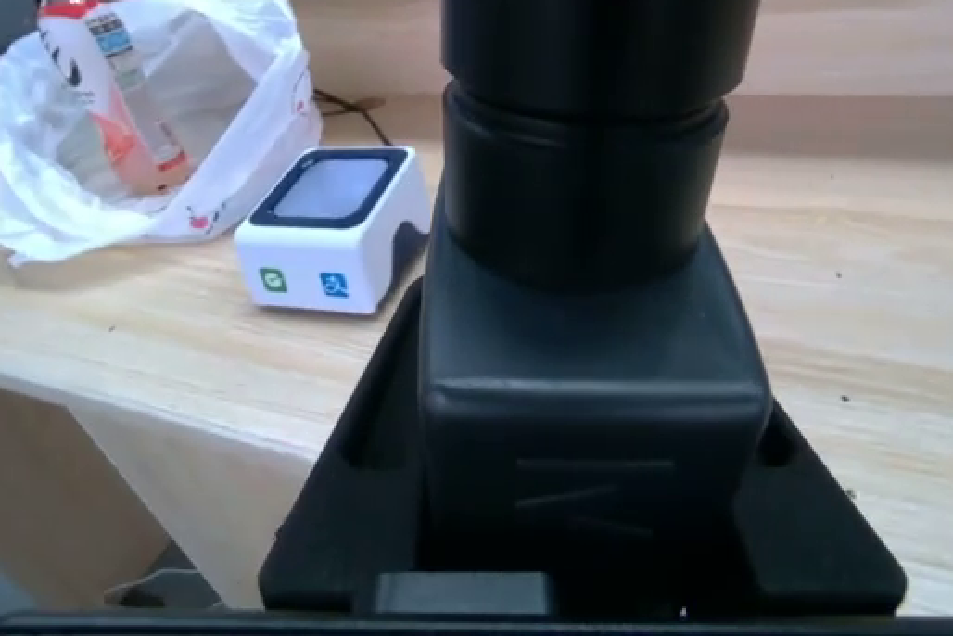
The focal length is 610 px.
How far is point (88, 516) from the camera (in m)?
1.23
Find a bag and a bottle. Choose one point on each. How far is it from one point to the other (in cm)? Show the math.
Bag: at (69, 197), depth ~ 53.3 cm
Bottle: at (82, 30), depth ~ 51.1 cm
Gap across the image ~ 14.1 cm
Depth gap = 53.3 - 51.1 = 2.2 cm
Distance = sqrt(gap across the image**2 + depth gap**2) = sqrt(14.1**2 + 2.2**2) = 14.3 cm
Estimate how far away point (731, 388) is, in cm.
6.3
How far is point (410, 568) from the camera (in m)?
0.07
